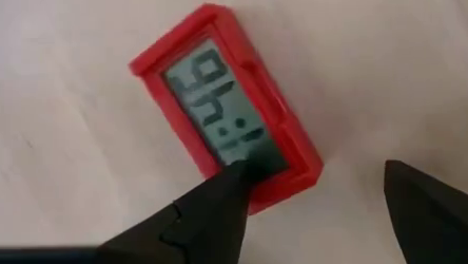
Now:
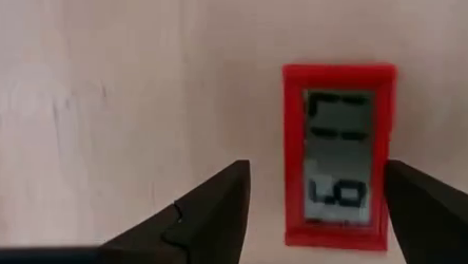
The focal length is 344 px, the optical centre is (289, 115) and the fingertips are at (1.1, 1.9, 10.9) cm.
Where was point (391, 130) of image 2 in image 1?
[257, 60]
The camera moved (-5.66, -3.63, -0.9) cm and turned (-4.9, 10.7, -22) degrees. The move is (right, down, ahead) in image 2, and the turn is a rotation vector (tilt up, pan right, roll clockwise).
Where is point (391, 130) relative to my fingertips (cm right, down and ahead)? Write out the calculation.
Match in image 1: (257, 60)
Lens distortion: small
Corrected for the turn = (257, 60) rotated by (4.9, -10.7, 22) degrees = (221, 7)
Disparity in x = 221 - 391 = -170 px
Pixels from centre = 221 - 289 = -68 px
Depth = (focal length * move right - pixels from centre * move ahead) / disparity = (344 * (-5.66) - (-68) * (-0.9)) / (-170) = (-1947.04 - 61.2) / (-170) = -2008.24 / (-170) = 11.8 cm
Right of the camera = (x - centre x) * depth / focal length = (391 - 289) * 11.8 / 344 = 3.5 cm
Down from the camera = (y - centre y) * depth / focal length = (130 - 115) * 11.8 / 344 = 0.5 cm
Offset = (right, down, depth) - fingertips = (3.5, 0.5, 11.8) - (1.1, 1.9, 10.9) = (2.4, -1.4, 0.9) cm
Is that point where the fingertips would close? maybe
